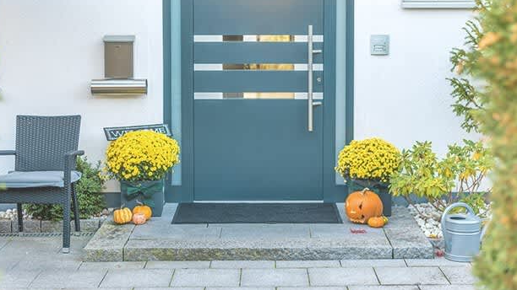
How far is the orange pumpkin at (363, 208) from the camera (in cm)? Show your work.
Endpoints: (344, 206), (383, 206)
Physical size: about 28.4 cm
Size in the image = 383 - 344 = 39 px
Focal length: about 770 px
Distance = focal length * physical size / size in the image = 770 * 28.4 / 39 = 560.7 cm
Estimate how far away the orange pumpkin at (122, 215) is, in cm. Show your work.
Endpoints: (112, 215), (132, 215)
Physical size: about 14.4 cm
Size in the image = 132 - 112 = 20 px
Distance = focal length * physical size / size in the image = 770 * 14.4 / 20 = 554.4 cm
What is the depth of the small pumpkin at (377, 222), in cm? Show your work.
Endpoints: (366, 223), (387, 221)
Physical size: about 15.3 cm
Size in the image = sqrt((387 - 366)^2 + (223 - 221)^2) = 21 px
Distance = focal length * physical size / size in the image = 770 * 15.3 / 21 = 561.0 cm
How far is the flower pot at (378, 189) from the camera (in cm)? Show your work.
Endpoints: (346, 181), (392, 209)
Physical size: about 40.3 cm
Size in the image = sqrt((392 - 346)^2 + (209 - 181)^2) = 54 px
Distance = focal length * physical size / size in the image = 770 * 40.3 / 54 = 574.6 cm
